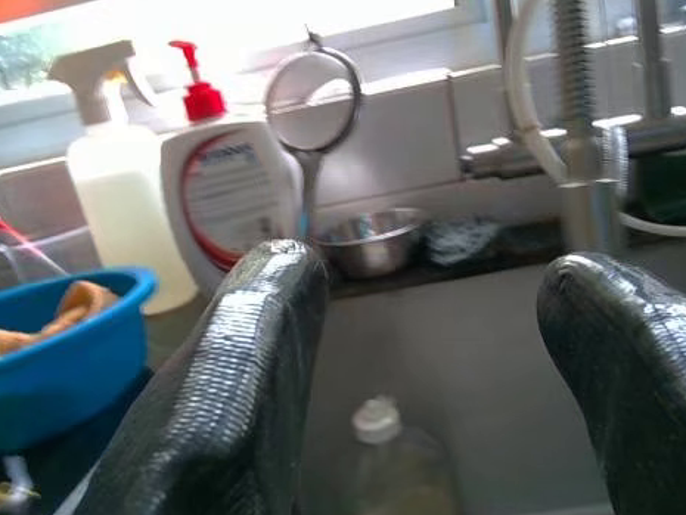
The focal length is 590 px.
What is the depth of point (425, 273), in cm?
41.4
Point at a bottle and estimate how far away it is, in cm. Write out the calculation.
Position in the image: (393, 503)
Edges: (347, 498), (456, 489)
Apparent size = sqrt((456 - 347)**2 + (498 - 489)**2) = 109 px
Physical size ~ 7.8 cm
Depth = focal length * physical size / apparent size = 590 * 7.8 / 109 = 42.2 cm
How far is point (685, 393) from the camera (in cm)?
6.1
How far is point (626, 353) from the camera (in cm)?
7.3
